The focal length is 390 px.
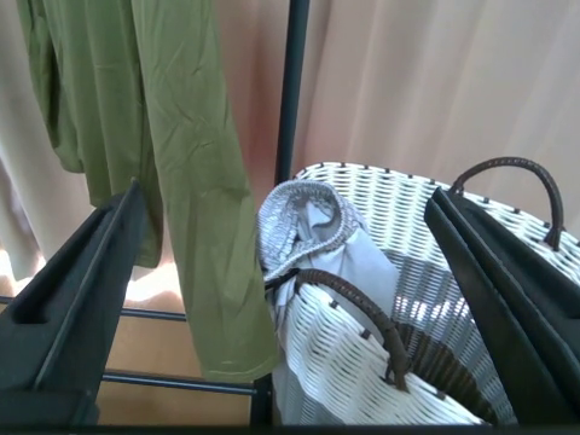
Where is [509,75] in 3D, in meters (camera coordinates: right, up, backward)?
(0.372, 0.242, -0.697)

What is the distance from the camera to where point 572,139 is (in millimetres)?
783

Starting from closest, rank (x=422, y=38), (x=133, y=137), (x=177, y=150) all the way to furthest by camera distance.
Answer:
(x=177, y=150) → (x=133, y=137) → (x=422, y=38)

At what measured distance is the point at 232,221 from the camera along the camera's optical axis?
1.147 ft

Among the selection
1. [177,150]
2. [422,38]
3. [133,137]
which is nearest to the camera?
[177,150]

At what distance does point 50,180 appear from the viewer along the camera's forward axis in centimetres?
81.2

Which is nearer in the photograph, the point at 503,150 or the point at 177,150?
the point at 177,150

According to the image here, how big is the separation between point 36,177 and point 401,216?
29.34 inches

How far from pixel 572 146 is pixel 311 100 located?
516 mm

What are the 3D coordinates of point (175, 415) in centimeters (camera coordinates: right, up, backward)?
(-22.8, -39.5, -76.5)

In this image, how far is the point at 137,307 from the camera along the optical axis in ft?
3.113

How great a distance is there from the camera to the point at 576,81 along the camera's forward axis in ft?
2.347

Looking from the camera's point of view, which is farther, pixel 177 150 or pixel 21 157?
pixel 21 157

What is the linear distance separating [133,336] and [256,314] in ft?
2.084

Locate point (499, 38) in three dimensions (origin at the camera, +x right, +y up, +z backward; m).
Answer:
(0.336, 0.289, -0.657)

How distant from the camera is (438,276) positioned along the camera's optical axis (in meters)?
0.708

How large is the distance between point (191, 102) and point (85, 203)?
2.280 feet

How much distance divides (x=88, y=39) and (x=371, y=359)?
46.2 cm

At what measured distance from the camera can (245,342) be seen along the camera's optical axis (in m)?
0.389

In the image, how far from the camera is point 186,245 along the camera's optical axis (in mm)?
353

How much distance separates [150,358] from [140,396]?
8.8cm

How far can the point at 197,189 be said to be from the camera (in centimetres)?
33.5
